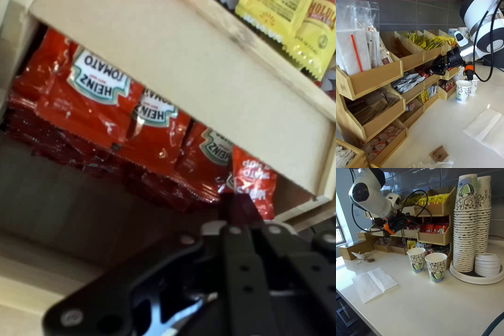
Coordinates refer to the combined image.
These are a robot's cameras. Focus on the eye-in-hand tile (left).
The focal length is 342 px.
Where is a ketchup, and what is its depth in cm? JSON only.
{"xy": [155, 149], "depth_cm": 15.7}
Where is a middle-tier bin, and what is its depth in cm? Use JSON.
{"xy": [219, 83], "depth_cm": 14.0}
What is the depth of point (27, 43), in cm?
12.2
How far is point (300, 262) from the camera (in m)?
0.099
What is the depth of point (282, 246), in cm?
11.4
